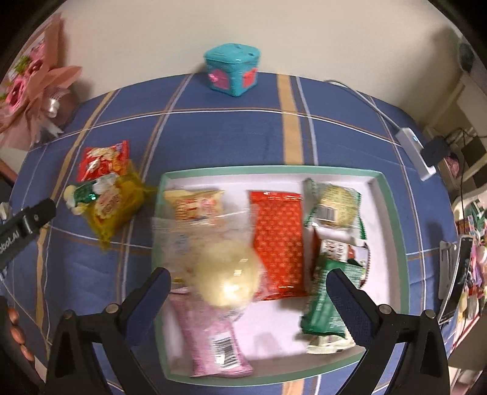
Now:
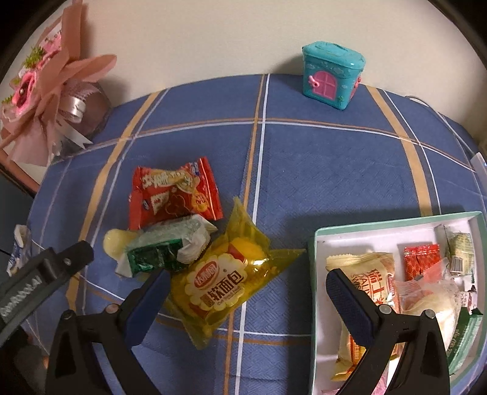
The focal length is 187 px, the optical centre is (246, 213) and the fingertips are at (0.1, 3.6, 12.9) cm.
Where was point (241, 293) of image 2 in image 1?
[119, 208]
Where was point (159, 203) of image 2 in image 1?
[92, 166]
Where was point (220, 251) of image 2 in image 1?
[114, 186]
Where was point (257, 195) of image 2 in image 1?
[150, 159]
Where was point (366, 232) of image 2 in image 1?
[208, 178]
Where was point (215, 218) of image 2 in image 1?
[124, 174]
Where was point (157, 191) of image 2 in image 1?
[92, 159]
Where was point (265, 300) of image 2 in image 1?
[143, 223]
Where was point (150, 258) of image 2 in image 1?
[83, 193]
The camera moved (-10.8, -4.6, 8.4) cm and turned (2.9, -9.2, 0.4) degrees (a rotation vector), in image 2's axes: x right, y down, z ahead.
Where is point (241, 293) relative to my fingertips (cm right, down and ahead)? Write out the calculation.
Match in image 1: (119, 208)
Lens distortion: too large to triangulate
Depth: about 10.8 cm
Right of the camera: about -0.3 cm
Down from the camera: about 4.9 cm
From the fingertips = (right, down, depth) - fingertips = (-0.3, 4.9, 10.8) - (0.1, 3.6, 12.9) = (-0.4, 1.3, -2.1) cm
Would closing now pinch that exact spot? yes
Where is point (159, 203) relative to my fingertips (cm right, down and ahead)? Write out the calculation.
Match in image 1: (92, 166)
Lens distortion: too large to triangulate
Depth: about 13.8 cm
Right of the camera: about -7.0 cm
Down from the camera: about -0.9 cm
From the fingertips = (right, down, depth) - fingertips = (-7.0, -0.9, 13.8) - (0.1, 3.6, 12.9) = (-7.1, -4.5, 0.9) cm
Would closing now pinch that exact spot? no
